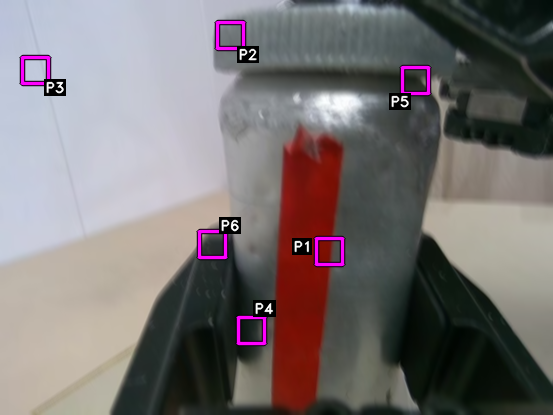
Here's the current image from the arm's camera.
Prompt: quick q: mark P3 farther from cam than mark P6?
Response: yep

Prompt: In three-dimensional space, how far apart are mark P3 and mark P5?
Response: Just about 64.2 cm.

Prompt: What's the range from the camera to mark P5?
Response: 5.9 cm.

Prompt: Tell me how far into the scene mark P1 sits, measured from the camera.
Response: I'd estimate 6.0 cm.

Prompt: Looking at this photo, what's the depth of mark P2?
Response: Close to 6.0 cm.

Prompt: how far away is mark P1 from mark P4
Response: It's about 2.6 cm.

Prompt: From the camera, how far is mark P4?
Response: About 7.1 cm from the camera.

